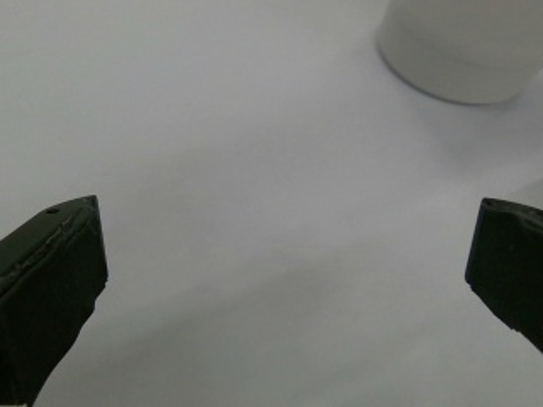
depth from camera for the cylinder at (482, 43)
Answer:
16.5 centimeters
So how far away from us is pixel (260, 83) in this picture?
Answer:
18.8 centimeters
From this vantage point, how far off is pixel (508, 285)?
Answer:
8.2 centimeters
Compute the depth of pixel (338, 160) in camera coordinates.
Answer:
16.8 centimeters
